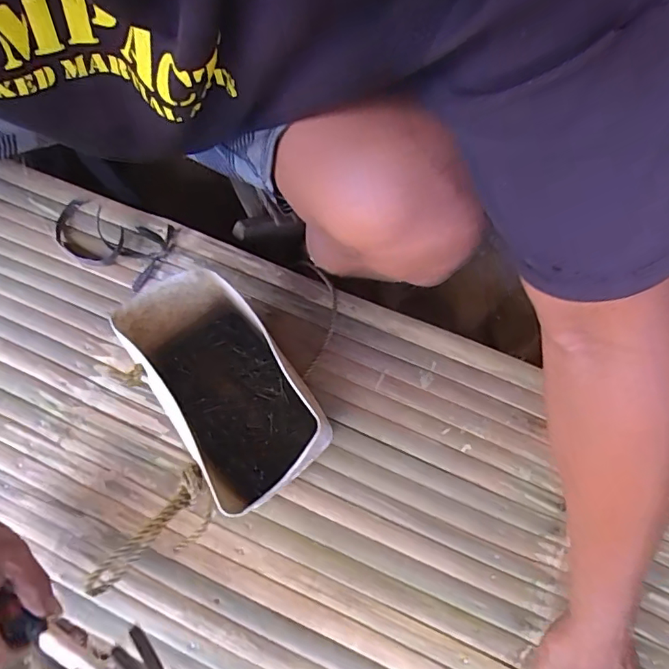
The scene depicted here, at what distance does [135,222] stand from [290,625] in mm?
455

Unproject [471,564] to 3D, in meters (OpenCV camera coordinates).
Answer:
(0.127, 0.213, 0.471)

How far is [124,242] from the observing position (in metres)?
0.579

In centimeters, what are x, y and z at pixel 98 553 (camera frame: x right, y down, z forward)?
(-21.8, 20.2, 47.0)

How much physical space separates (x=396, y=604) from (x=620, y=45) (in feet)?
1.463

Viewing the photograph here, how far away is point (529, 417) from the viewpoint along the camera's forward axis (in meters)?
0.508

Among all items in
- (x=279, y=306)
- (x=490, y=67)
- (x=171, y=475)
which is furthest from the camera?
(x=279, y=306)

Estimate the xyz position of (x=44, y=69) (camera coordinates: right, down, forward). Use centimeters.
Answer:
(-16.2, -14.8, 28.4)

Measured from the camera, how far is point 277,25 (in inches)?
8.90

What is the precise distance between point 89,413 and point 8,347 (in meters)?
0.128

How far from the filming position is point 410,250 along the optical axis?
29.3 centimetres

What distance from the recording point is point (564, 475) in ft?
1.098

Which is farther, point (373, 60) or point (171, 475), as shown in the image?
point (171, 475)

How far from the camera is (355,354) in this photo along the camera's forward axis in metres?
0.537

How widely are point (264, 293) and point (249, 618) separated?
1.040 feet

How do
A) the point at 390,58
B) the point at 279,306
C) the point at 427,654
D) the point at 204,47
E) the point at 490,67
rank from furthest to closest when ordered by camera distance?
the point at 279,306, the point at 427,654, the point at 204,47, the point at 390,58, the point at 490,67

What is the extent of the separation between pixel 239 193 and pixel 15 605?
0.467 m

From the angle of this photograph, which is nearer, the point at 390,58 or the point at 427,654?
the point at 390,58

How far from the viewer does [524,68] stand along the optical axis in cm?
18.4

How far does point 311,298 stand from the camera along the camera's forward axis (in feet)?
1.828

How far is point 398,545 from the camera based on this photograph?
0.476m

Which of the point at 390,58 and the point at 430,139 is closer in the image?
the point at 390,58

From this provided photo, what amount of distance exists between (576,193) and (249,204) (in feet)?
1.568
